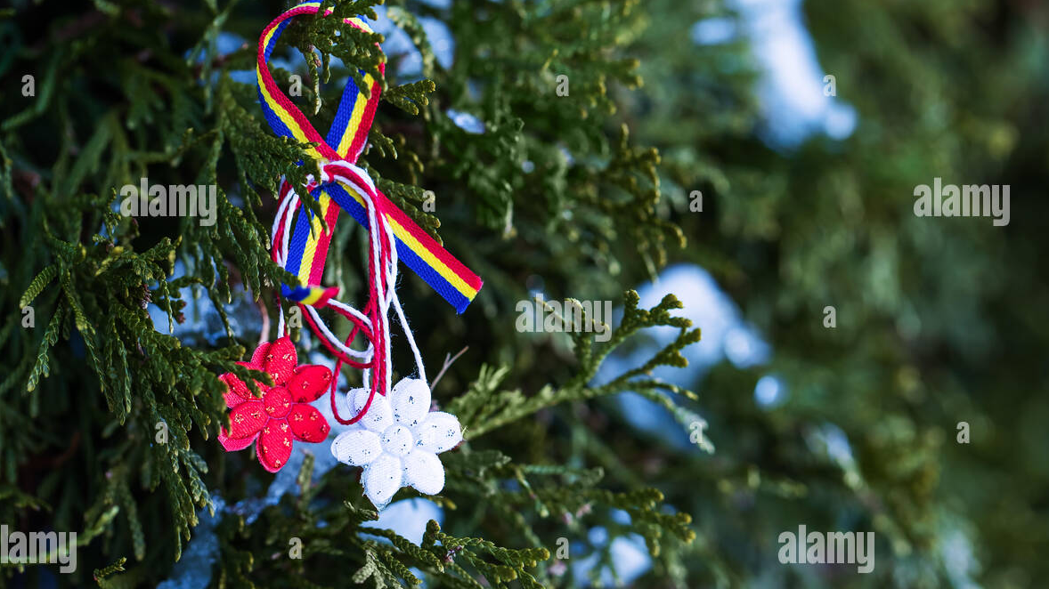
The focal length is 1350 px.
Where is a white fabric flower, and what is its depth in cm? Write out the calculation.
Pixel: (397, 440)
Opposite edges: (362, 488), (429, 389)
Apparent size = √((429 - 362)² + (488 - 389)²) = 120 px
Real size ≈ 2.1 cm
Distance from the camera = focal length · real size / apparent size = 1350 · 2.1 / 120 = 23.6 cm
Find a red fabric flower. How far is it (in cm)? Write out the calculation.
Pixel: (275, 406)
Opposite edges: (258, 461), (293, 344)
Apparent size = √((293 - 258)² + (461 - 344)²) = 122 px
Real size ≈ 2.2 cm
Distance from the camera = focal length · real size / apparent size = 1350 · 2.2 / 122 = 24.3 cm
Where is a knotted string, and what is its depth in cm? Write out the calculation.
Pixel: (362, 207)
Opposite edges: (289, 10), (386, 388)
Apparent size = √((386 - 289)² + (388 - 10)²) = 390 px
Real size ≈ 7.3 cm
Distance from the camera = focal length · real size / apparent size = 1350 · 7.3 / 390 = 25.3 cm
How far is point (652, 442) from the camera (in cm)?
37.1
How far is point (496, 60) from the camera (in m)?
0.303
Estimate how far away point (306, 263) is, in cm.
25.2
